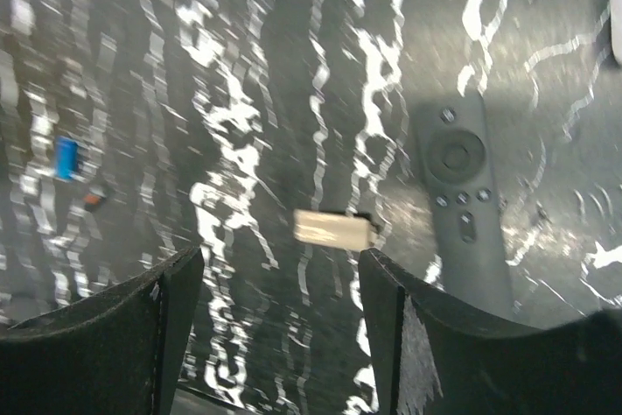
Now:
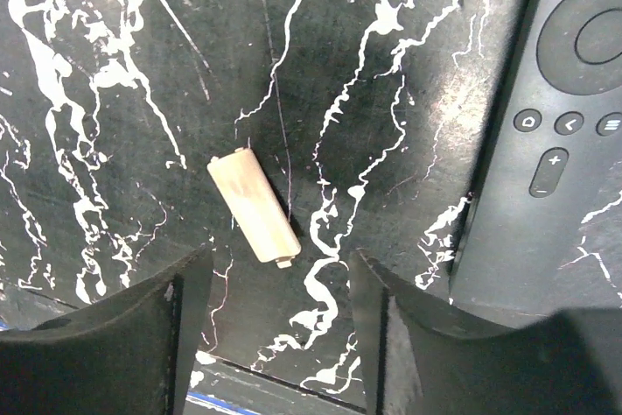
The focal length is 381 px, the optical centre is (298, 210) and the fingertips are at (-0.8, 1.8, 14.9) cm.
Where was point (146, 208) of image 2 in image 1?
[256, 300]
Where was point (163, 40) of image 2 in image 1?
[261, 198]
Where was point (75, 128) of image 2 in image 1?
[219, 253]
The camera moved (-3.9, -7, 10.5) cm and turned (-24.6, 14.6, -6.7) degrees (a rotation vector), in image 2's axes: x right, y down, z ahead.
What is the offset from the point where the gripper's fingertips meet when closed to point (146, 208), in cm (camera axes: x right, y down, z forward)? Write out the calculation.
Match in image 1: (256, 300)
Lens distortion: small
With the camera's turn undone = (256, 300) rotated by (24.6, -14.6, 6.7) degrees = (151, 122)
Disparity in y = 122 - 208 = -86 px
Pixels from centre = 122 - 210 = -88 px
Depth = (focal length × move down - pixels from centre × move ahead) / disparity = (381 × (-7) - (-88) × 10.5) / (-86) = (-2667 - (-924)) / (-86) = -1743 / (-86) = 20.3 cm
Right of the camera = (x - centre x) × depth / focal length = (146 - 298) × 20.3 / 381 = -8.1 cm
Down from the camera = (y - centre y) × depth / focal length = (208 - 210) × 20.3 / 381 = -0.1 cm
From the fingertips = (right, down, depth) - fingertips = (-8.1, -0.1, 20.3) - (-0.8, 1.8, 14.9) = (-7.3, -1.9, 5.4) cm
Is that point where the fingertips would close? no
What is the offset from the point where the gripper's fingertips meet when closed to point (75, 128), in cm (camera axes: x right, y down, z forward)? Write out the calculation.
Match in image 1: (219, 253)
Lens distortion: small
With the camera's turn undone = (219, 253) rotated by (24.6, -14.6, 6.7) degrees = (106, 63)
Disparity in y = 63 - 128 = -65 px
Pixels from centre = 63 - 210 = -147 px
Depth = (focal length × move down - pixels from centre × move ahead) / disparity = (381 × (-7) - (-147) × 10.5) / (-65) = (-2667 - (-1543.5)) / (-65) = -1123.5 / (-65) = 17.3 cm
Right of the camera = (x - centre x) × depth / focal length = (75 - 298) × 17.3 / 381 = -10.1 cm
Down from the camera = (y - centre y) × depth / focal length = (128 - 210) × 17.3 / 381 = -3.7 cm
From the fingertips = (right, down, depth) - fingertips = (-10.1, -3.7, 17.3) - (-0.8, 1.8, 14.9) = (-9.3, -5.5, 2.4) cm
Is that point where the fingertips would close? no
